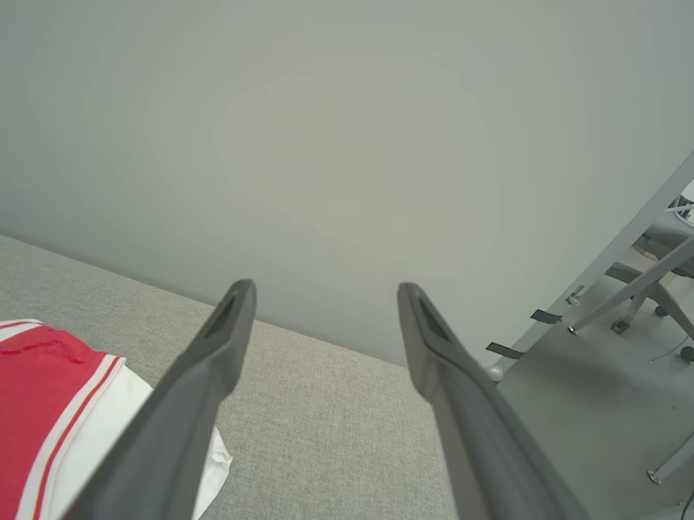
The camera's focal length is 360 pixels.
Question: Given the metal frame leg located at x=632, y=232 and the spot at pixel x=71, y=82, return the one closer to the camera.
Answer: spot at pixel x=71, y=82

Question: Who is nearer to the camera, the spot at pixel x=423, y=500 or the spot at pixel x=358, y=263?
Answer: spot at pixel x=423, y=500

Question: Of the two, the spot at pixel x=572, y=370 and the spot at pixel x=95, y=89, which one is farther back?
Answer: spot at pixel x=572, y=370

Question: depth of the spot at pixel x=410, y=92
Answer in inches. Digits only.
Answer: 16.6

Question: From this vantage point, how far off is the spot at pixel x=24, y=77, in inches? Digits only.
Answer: 17.1

